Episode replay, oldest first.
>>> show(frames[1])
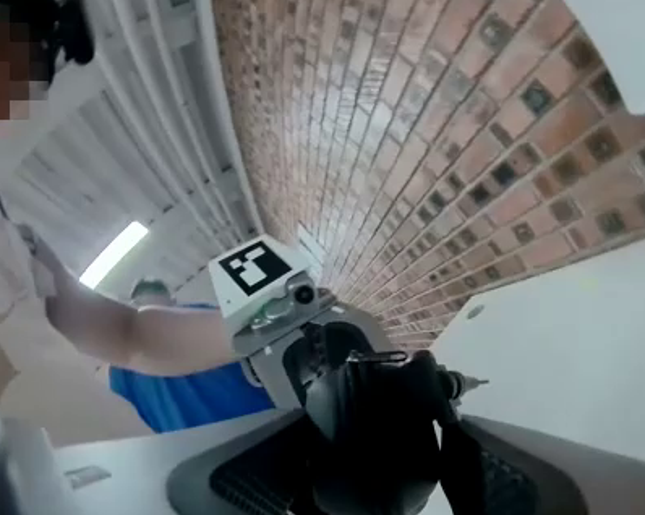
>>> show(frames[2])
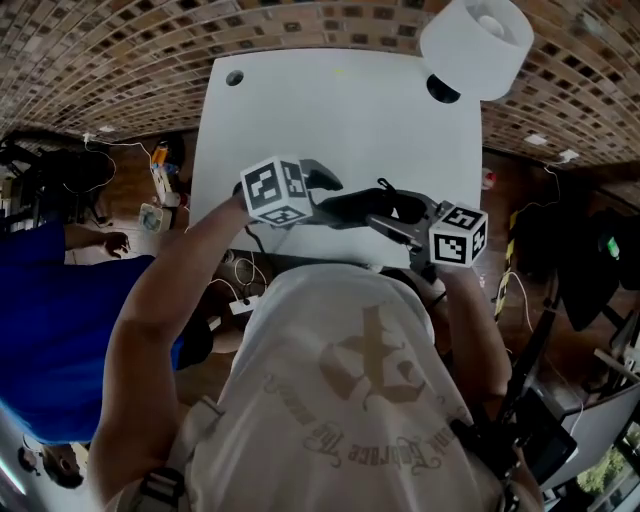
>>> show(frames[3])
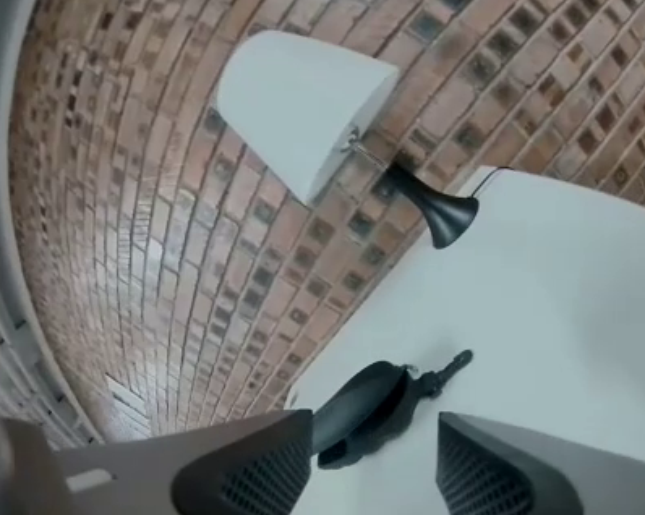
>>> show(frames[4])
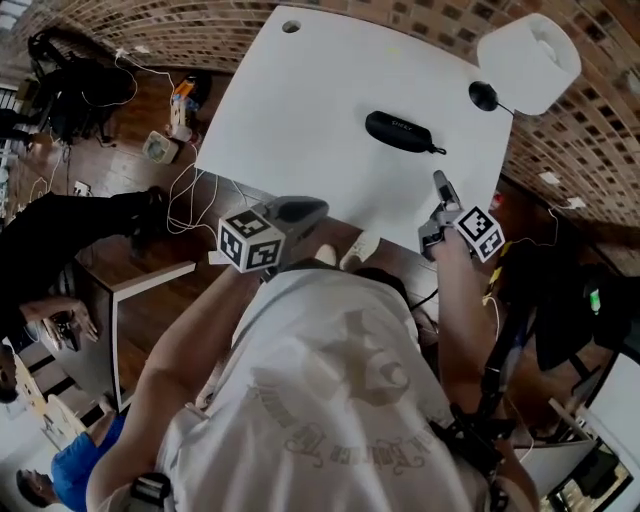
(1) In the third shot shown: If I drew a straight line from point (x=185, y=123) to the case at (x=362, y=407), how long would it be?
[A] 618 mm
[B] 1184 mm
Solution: [A]
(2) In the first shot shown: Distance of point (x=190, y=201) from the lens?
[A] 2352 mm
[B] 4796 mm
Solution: [A]
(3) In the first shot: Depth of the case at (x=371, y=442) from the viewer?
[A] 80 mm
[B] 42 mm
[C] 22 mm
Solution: [A]
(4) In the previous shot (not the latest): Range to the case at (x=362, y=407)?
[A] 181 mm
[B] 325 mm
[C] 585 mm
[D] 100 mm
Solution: [A]
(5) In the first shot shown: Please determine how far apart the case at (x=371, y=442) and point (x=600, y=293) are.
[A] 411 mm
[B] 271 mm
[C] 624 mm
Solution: [A]
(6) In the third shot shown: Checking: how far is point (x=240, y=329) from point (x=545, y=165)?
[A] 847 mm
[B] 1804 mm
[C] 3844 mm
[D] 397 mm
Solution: [A]
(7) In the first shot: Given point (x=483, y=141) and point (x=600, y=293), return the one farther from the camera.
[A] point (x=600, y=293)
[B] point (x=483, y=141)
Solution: [B]
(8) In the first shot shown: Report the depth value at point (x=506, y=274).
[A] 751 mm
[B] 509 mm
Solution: [B]
